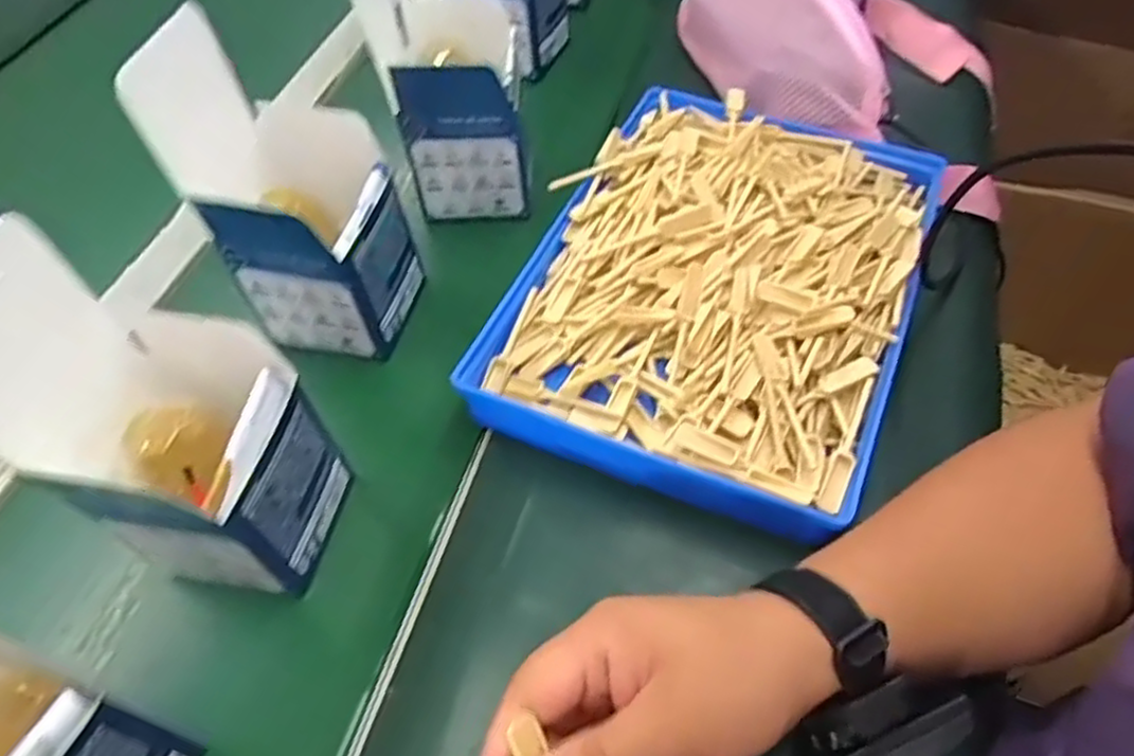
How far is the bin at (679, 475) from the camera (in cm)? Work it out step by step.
Edge pixels: (453, 367), (866, 482)
Real size ≈ 28.0 cm
Size in the image = √((866 − 453)² + (482 − 367)²) = 429 px
Focal length ≈ 740 px
Depth = focal length × real size ÷ size in the image = 740 × 28.0 ÷ 429 = 48.3 cm
